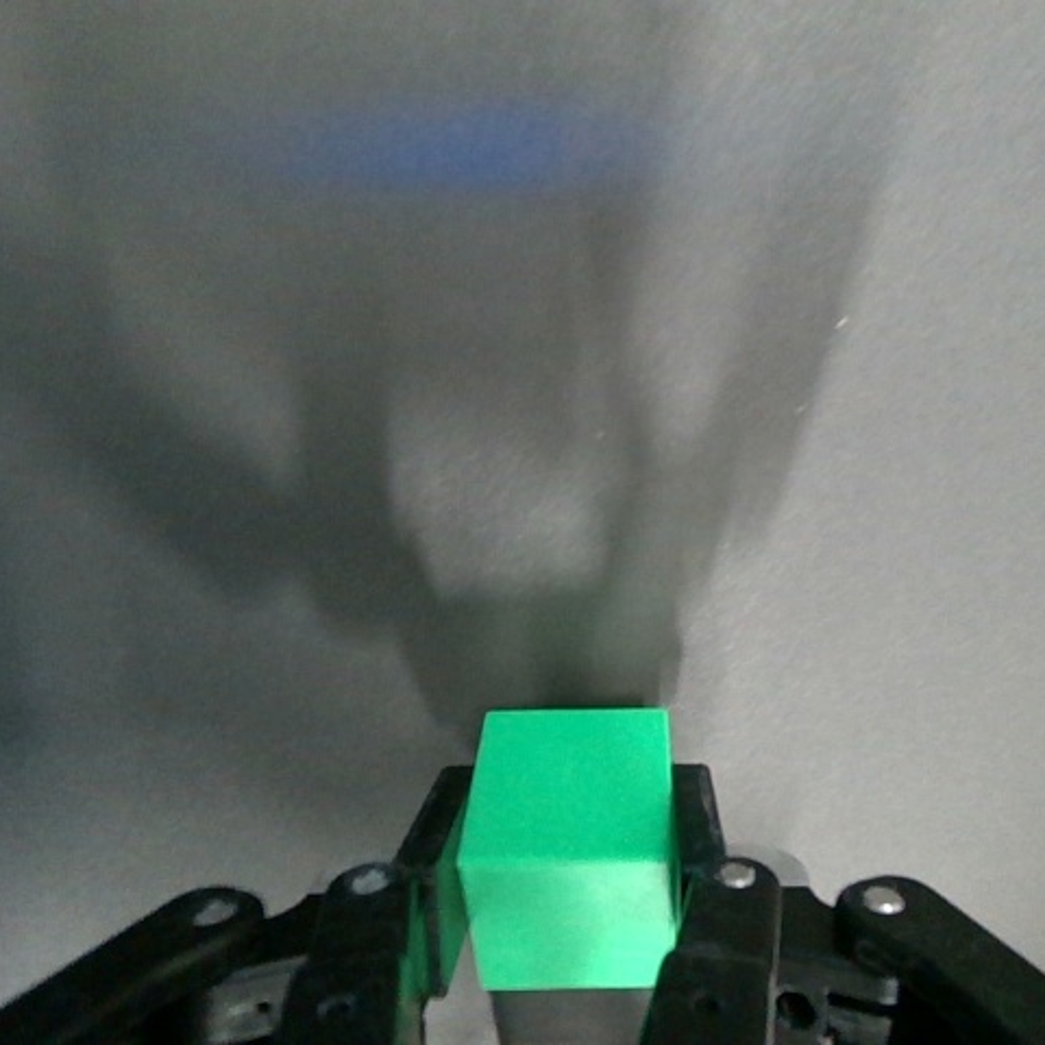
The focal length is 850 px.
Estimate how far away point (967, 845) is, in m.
0.21
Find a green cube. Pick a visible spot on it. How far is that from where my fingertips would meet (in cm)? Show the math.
Where the fingertips would meet: pixel (576, 850), depth ≈ 16.4 cm
Green cube: pixel (567, 858), depth ≈ 13.5 cm
Forward = object depth − fingertip depth = 13.5 − 16.4 = -2.9 cm
Right of the fingertips ≈ 0.0 cm
Down from the fingertips ≈ -1.0 cm
Straight-line distance = √(forward² + right² + down²) = √((-2.9)² + 0.0² + (-1.0)²) = 3.1 cm
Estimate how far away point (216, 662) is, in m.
0.16
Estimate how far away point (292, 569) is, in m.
0.15
